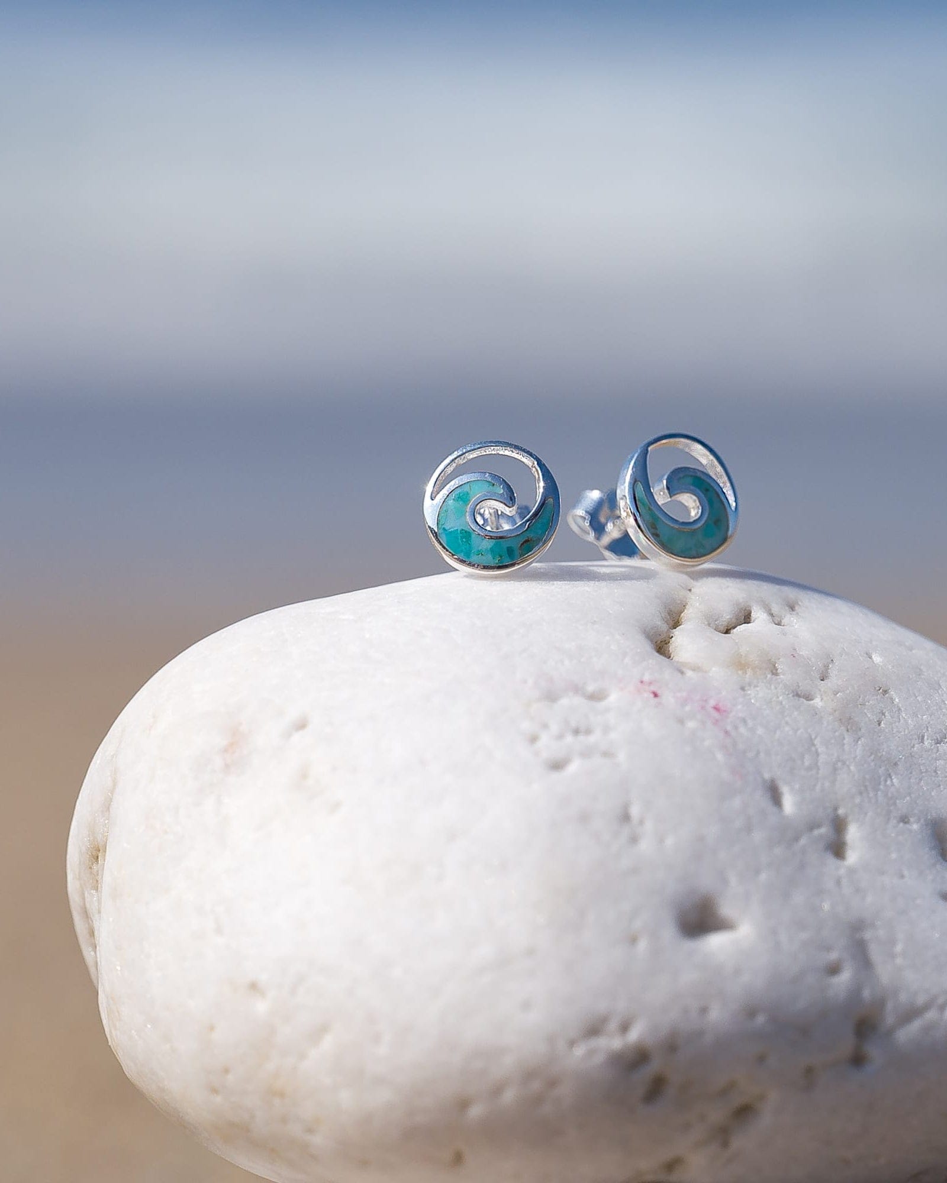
Tell me if the silver wave earring seen at column 648, row 516 is wider than 2 cm. Write 1 for yes and 0 for no. 0
I'd like to know the width of the silver spiral swirl seen at column 489, row 511. Use centimetres. No need to be exact. 1 cm
